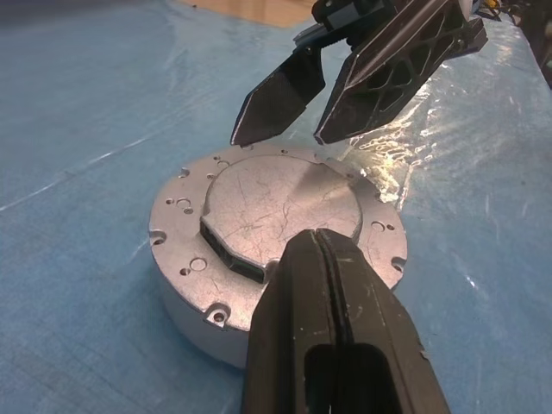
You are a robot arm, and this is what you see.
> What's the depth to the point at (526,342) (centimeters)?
From the lens, the point at (526,342) is about 14.9 centimeters away.
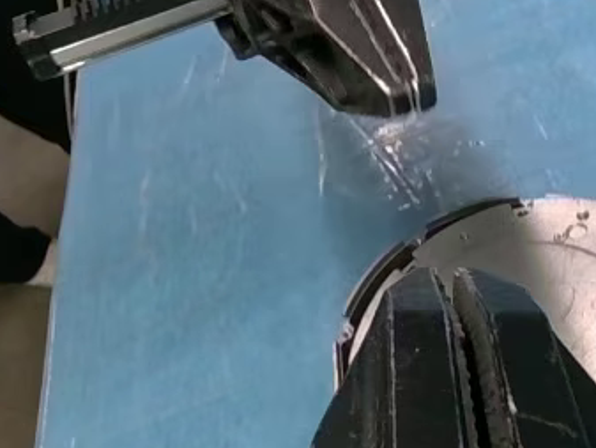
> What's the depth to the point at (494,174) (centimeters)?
From the lens, the point at (494,174) is about 25.8 centimeters away.
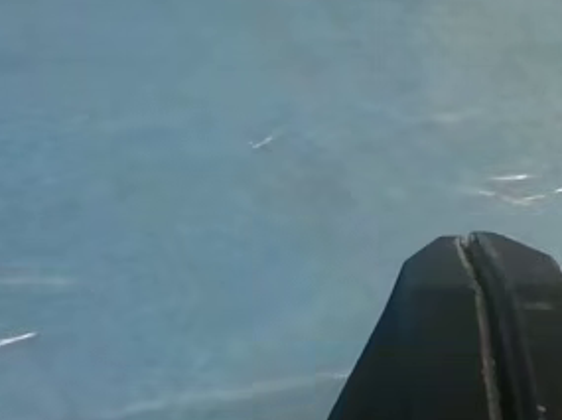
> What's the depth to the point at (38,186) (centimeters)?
From the lens, the point at (38,186) is about 15.3 centimeters away.
